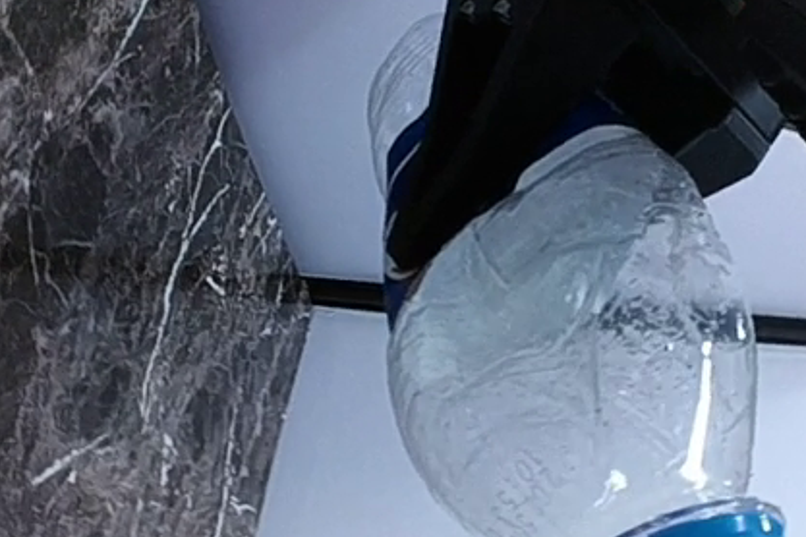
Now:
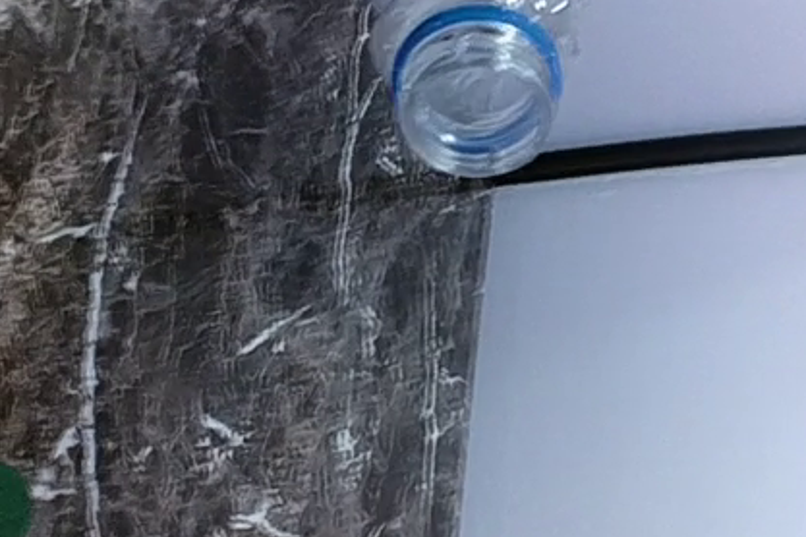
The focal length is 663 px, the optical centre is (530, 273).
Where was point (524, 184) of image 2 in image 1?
[342, 309]
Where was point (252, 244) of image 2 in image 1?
[56, 368]
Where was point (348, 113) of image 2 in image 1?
[181, 228]
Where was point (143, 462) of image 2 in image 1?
out of view
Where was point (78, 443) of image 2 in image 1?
out of view
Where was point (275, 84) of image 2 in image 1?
[111, 192]
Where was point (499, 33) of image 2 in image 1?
moved
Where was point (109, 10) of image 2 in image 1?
out of view
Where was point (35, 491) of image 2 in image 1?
out of view
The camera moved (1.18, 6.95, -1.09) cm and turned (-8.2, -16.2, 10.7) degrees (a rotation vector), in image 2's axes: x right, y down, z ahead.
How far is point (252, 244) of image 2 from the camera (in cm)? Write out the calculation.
In image 1: (56, 368)
Lens distortion: too large to triangulate
Estimated depth ≈ 42.4 cm
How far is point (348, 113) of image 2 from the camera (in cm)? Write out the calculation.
In image 1: (181, 228)
Lens distortion: too large to triangulate
Estimated depth ≈ 55.2 cm
